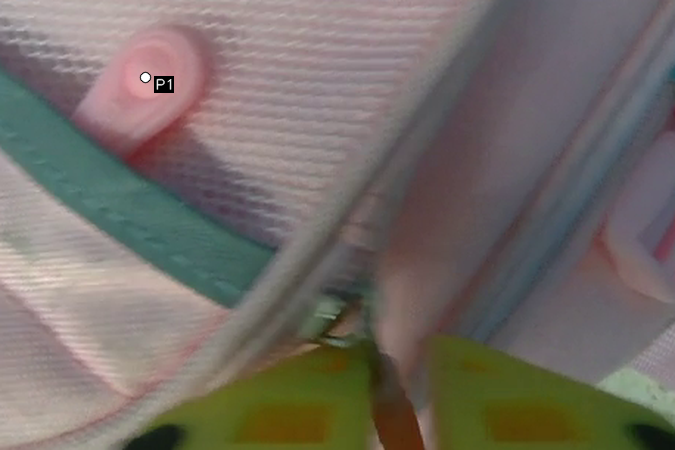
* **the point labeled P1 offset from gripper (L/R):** 37 millimeters to the left
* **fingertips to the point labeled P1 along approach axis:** 10 millimeters
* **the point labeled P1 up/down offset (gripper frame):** 45 millimeters up
